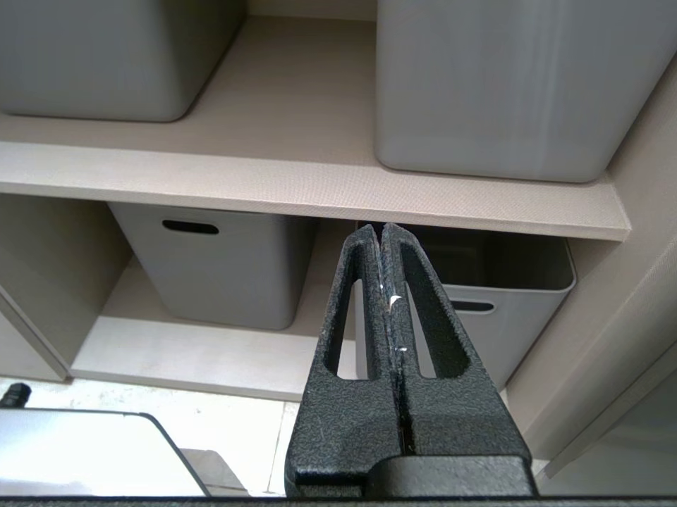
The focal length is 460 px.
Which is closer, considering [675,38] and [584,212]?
[675,38]

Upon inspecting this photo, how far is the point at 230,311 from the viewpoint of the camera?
746 mm

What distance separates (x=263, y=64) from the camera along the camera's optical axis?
596 mm

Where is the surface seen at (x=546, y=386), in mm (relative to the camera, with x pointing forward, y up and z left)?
(577, -169, -264)

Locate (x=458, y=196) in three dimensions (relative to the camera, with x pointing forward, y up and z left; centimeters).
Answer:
(42.6, 5.3, -11.2)

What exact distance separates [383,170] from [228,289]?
0.35 metres

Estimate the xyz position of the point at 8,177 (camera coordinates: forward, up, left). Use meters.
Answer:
(0.450, 0.075, 0.324)

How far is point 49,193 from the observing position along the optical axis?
45.1 cm

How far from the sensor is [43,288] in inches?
25.10

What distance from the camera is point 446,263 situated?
794 millimetres

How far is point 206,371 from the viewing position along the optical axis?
0.75m

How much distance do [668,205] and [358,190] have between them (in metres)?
0.26

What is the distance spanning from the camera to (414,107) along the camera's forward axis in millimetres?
389

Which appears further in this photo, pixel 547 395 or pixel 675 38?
pixel 547 395

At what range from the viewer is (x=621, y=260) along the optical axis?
41.8 centimetres

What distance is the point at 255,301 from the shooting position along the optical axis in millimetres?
714

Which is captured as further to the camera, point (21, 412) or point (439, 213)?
point (21, 412)

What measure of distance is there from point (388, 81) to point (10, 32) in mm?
359

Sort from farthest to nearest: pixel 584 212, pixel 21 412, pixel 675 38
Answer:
pixel 21 412 → pixel 584 212 → pixel 675 38

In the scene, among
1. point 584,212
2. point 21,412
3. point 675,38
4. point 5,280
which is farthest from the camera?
point 5,280

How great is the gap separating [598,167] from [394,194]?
0.18 m

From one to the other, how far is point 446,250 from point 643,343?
0.39 metres

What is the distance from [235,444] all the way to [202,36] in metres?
0.58
